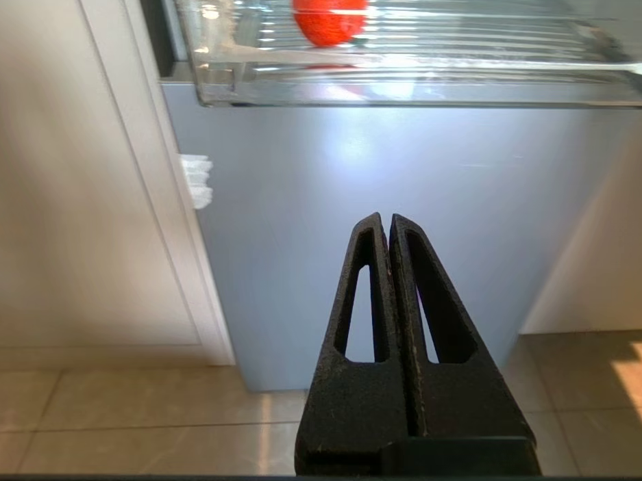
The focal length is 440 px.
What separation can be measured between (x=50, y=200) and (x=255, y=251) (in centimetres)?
35.0

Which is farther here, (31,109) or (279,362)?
(279,362)

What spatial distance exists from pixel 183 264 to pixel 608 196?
79.3cm

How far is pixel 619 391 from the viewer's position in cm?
108.0

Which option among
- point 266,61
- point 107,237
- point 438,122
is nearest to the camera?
point 266,61

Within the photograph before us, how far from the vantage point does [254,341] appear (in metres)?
0.925

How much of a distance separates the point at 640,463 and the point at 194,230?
1099 mm

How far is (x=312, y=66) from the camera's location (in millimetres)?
390

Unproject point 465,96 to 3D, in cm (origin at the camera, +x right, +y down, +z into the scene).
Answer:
(13.1, -13.0, 39.4)

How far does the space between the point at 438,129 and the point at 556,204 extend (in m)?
0.254

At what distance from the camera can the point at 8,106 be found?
64.3 cm

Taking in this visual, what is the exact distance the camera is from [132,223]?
80.3cm

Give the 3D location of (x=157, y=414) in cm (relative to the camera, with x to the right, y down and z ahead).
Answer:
(-37.9, 40.7, 105.8)

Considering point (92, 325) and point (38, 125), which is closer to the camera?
point (38, 125)

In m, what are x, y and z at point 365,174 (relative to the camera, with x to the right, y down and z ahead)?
(0.064, -0.095, 0.634)

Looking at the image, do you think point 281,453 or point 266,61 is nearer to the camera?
point 266,61

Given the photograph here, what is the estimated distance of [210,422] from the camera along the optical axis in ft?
3.419

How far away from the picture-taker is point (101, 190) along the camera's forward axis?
29.49 inches

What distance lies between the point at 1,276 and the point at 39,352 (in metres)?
0.280

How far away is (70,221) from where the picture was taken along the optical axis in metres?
0.796

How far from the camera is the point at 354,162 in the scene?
2.031 ft

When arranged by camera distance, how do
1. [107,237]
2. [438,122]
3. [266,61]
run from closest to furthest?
[266,61], [438,122], [107,237]

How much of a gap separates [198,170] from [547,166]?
0.501 meters
